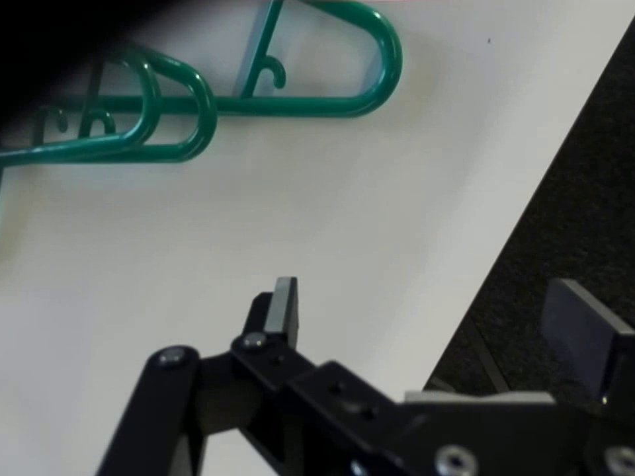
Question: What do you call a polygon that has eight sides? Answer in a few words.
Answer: An octagon

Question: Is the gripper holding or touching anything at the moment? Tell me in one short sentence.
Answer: The gripper doesn't appear to be holding or touching anything.

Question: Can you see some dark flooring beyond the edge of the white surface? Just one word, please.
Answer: Yes

Question: Answer this for the image: pixel (113, 124) closer to the camera than pixel (52, 189)? (yes/no)
Answer: yes

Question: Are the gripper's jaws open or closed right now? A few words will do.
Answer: They are open

